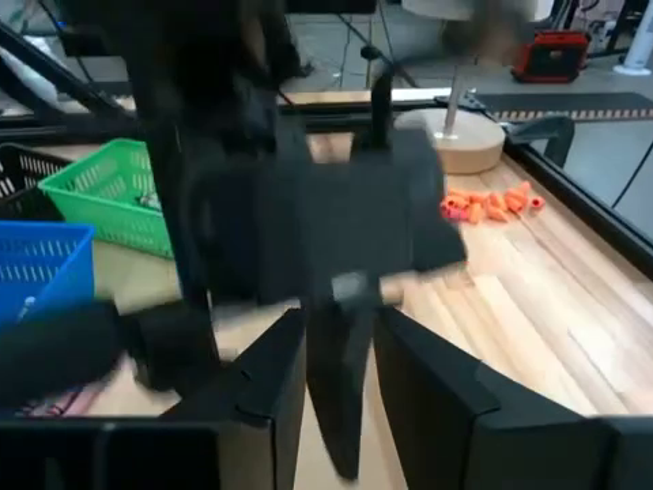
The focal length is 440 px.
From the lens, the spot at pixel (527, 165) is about 55 cm away.
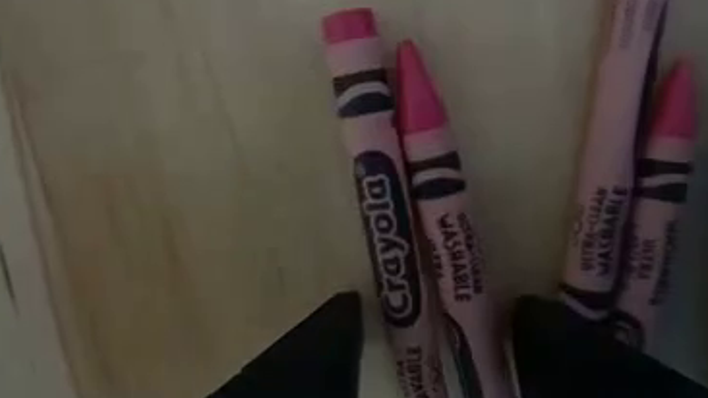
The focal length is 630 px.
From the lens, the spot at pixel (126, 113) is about 10 cm away.
